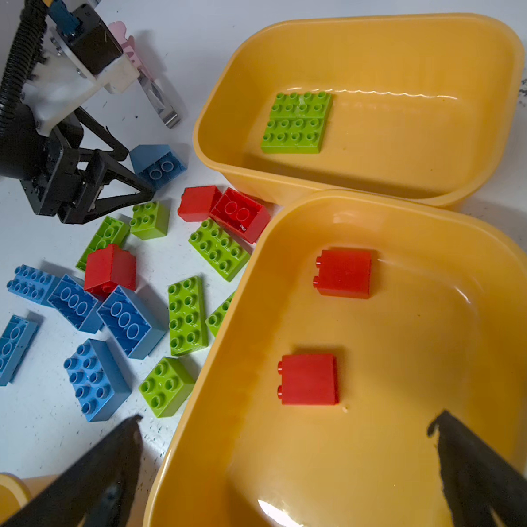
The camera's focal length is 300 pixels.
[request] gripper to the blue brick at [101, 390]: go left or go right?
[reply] left
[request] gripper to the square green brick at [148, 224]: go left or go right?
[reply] left
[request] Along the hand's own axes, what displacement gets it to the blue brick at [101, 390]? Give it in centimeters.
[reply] 16.1 to the left, 12.2 down, 12.3 forward
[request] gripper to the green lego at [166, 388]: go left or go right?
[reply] left
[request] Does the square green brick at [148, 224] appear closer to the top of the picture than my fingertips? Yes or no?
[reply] Yes
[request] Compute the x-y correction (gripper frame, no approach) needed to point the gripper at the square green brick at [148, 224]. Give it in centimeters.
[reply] 14.5 to the left, 2.1 down
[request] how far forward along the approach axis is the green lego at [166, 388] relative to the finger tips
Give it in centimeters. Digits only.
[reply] 11.0
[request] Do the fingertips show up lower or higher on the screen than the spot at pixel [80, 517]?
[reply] Higher
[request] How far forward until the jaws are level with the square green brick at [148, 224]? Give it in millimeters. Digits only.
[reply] 234
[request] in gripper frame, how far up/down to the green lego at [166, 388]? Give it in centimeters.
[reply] 10.6 down
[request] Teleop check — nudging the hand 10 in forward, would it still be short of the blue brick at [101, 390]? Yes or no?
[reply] No
